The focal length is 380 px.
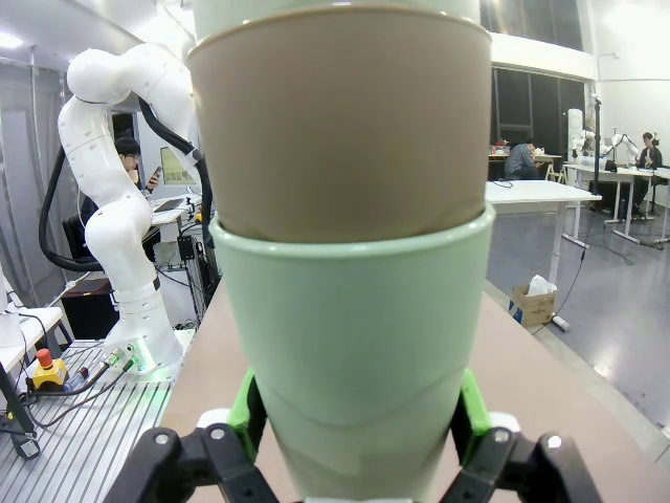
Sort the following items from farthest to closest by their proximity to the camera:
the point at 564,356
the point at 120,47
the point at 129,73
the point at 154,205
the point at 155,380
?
the point at 120,47 → the point at 154,205 → the point at 564,356 → the point at 155,380 → the point at 129,73

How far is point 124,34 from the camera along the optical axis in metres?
3.25

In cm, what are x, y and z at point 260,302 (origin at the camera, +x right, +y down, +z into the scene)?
(-1.6, 0.8, 7.7)

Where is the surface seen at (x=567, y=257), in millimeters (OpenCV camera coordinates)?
(2391, -93, 3327)

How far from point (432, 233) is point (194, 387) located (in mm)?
560

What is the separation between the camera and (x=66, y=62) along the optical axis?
3.33m

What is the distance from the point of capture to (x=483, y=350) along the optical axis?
0.58 metres

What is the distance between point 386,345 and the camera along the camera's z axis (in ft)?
0.24

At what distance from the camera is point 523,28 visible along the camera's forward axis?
4.97 metres

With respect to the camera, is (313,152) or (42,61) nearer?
(313,152)

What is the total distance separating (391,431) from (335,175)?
6.4cm

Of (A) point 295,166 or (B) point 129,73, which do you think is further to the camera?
(B) point 129,73

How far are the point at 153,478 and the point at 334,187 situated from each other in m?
0.08

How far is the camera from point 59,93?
356.3 centimetres

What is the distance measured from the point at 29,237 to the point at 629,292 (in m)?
5.91

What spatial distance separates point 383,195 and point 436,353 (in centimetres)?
3.9

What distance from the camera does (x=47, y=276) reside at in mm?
3519

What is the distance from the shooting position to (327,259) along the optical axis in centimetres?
6.6

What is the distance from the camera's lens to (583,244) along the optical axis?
362.3cm

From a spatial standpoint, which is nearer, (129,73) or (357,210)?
(357,210)

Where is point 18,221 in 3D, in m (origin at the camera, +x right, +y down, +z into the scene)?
(-3.346, -0.473, 2.934)

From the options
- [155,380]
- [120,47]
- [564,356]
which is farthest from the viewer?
[120,47]

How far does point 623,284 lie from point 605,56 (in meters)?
4.67
